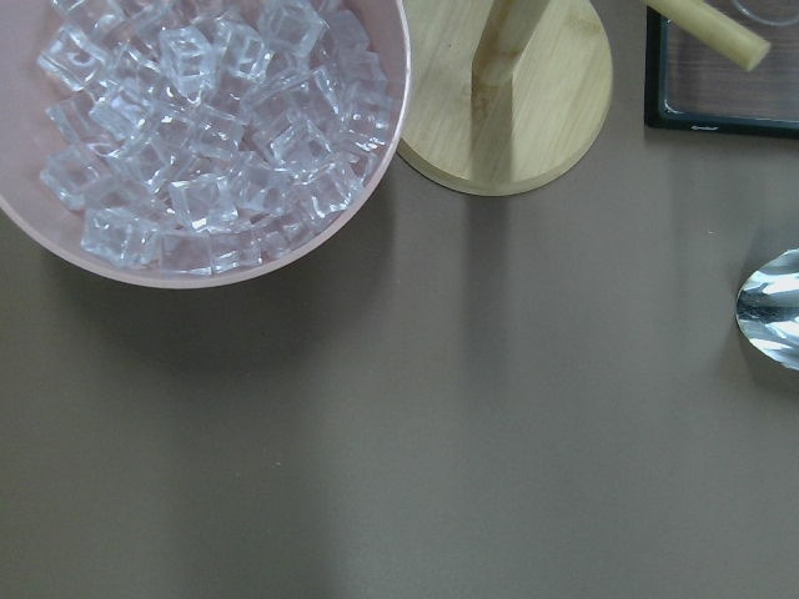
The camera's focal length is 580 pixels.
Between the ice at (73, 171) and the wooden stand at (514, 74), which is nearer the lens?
the ice
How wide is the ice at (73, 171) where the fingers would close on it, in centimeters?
around 2.6 centimetres
